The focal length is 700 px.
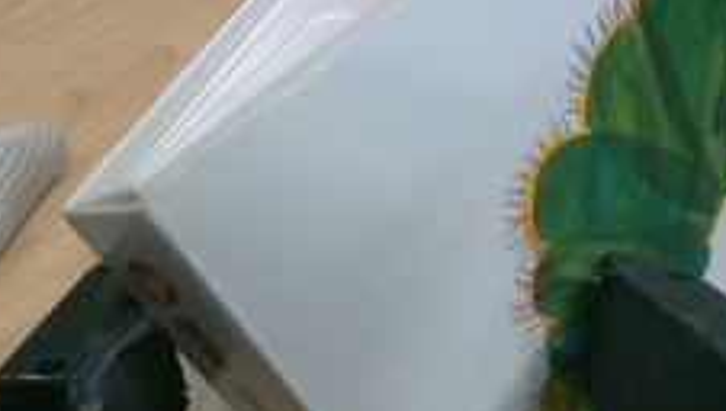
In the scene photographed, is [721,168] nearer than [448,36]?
No

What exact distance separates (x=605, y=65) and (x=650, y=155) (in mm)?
27

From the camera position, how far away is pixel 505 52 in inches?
3.09

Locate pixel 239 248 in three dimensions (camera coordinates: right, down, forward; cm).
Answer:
(-1.1, 0.4, 6.4)

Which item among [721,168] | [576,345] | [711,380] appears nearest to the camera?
[711,380]

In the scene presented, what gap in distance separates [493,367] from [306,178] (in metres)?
0.035

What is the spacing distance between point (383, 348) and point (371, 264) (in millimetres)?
11

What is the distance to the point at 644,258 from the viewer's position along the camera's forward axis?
9.1cm

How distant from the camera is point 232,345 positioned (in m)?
0.069

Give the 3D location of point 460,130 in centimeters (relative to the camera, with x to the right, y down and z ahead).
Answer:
(1.1, -0.8, 8.0)

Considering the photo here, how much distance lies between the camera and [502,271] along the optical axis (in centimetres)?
8.2

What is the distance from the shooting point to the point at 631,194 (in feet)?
0.310

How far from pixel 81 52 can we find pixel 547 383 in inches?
8.98

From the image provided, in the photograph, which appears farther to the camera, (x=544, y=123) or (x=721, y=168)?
(x=721, y=168)

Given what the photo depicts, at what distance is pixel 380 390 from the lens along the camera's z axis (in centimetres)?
7.5

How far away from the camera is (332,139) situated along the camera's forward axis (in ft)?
0.223

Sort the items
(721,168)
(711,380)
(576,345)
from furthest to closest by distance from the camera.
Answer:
(721,168) → (576,345) → (711,380)

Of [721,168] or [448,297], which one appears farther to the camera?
[721,168]

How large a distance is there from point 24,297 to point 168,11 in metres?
0.154

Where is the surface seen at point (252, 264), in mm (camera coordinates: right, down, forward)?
(-10, 6, 65)

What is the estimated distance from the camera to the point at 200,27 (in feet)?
0.940

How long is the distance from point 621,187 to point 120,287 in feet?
0.210

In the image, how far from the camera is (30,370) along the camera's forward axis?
0.210 feet
